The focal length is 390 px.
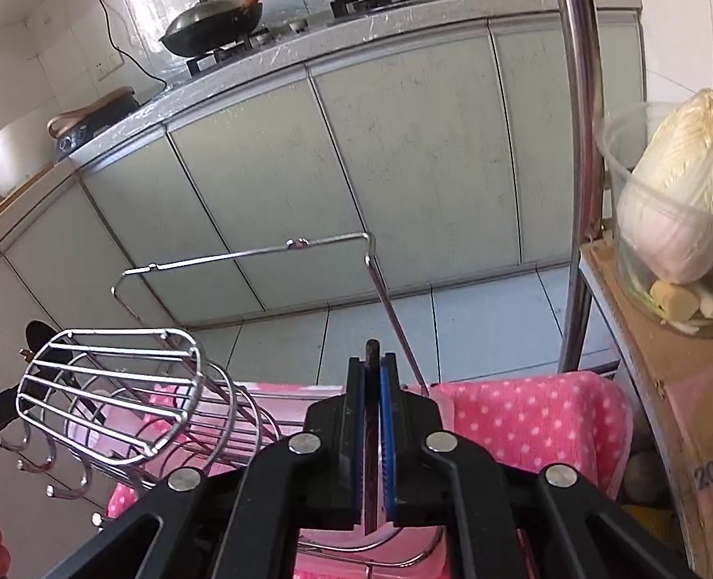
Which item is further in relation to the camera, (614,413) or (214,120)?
(214,120)

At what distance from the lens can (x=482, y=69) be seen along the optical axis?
0.684 metres

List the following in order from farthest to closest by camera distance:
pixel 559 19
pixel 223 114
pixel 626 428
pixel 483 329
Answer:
pixel 483 329 → pixel 223 114 → pixel 559 19 → pixel 626 428

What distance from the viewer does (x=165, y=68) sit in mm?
1194

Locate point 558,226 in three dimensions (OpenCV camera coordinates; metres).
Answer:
(0.547, -0.165, 0.936)

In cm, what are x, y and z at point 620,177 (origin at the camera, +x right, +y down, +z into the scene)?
(22.7, -9.4, 26.6)

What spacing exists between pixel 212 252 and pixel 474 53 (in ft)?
2.858

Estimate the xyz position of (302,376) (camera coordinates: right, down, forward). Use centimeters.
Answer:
(-15.3, 24.5, 106.8)

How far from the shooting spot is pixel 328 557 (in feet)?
0.776

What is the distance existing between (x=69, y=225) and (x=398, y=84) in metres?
0.964

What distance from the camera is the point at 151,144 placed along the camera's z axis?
0.846 m

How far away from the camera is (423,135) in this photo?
80.4 centimetres

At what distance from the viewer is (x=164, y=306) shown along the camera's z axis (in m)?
1.266

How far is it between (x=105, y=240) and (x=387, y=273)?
88.5 centimetres

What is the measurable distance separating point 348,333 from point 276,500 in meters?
1.077

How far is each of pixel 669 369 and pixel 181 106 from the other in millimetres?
999

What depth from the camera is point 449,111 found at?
2.489 feet

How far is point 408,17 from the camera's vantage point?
2.027ft

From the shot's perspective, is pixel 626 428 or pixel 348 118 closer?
pixel 626 428

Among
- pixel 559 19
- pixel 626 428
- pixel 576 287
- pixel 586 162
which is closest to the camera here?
pixel 626 428

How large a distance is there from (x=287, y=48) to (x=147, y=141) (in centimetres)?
44.7

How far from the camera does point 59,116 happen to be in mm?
802

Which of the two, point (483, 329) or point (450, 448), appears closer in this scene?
point (450, 448)
